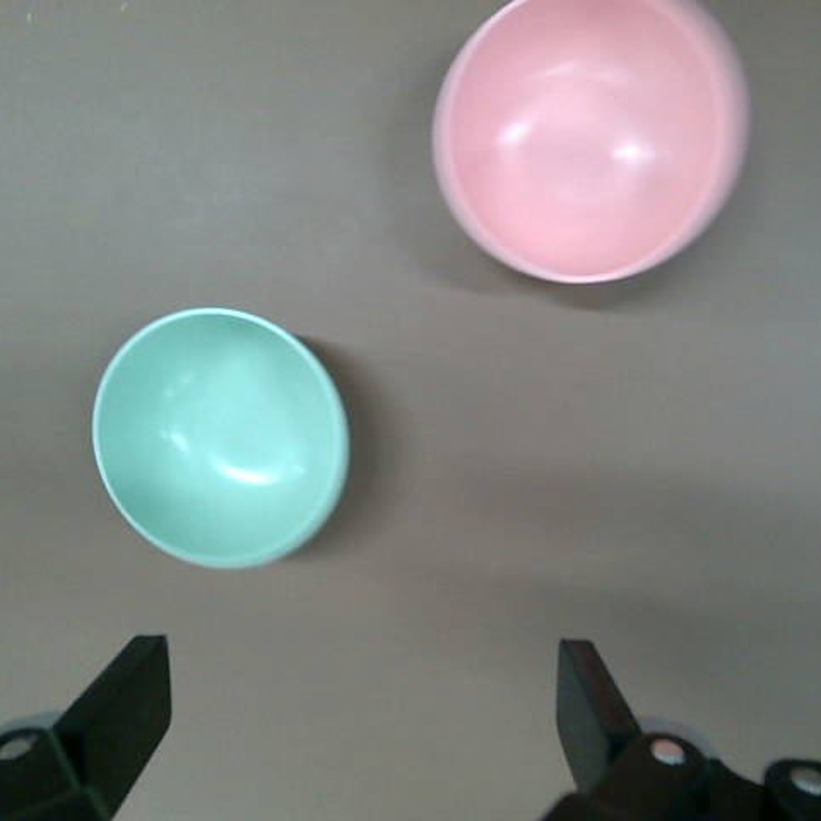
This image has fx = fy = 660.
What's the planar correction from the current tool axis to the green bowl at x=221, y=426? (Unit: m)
0.101 metres left, 0.025 metres up
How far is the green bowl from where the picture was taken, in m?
approximately 0.394 metres
